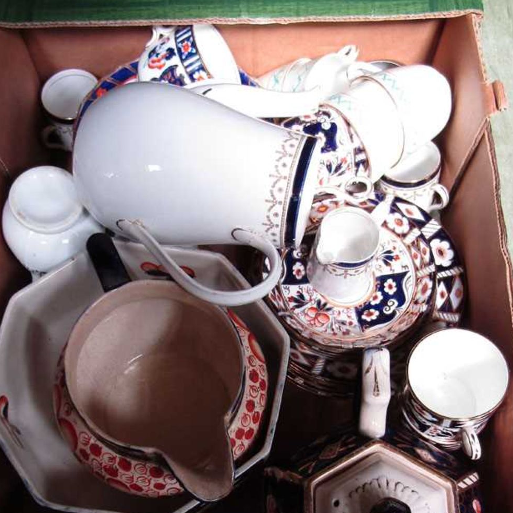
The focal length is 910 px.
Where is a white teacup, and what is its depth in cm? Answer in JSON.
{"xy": [453, 389], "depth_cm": 63.1}
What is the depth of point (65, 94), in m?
0.730
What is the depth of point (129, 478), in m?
0.561
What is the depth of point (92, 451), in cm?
56.3
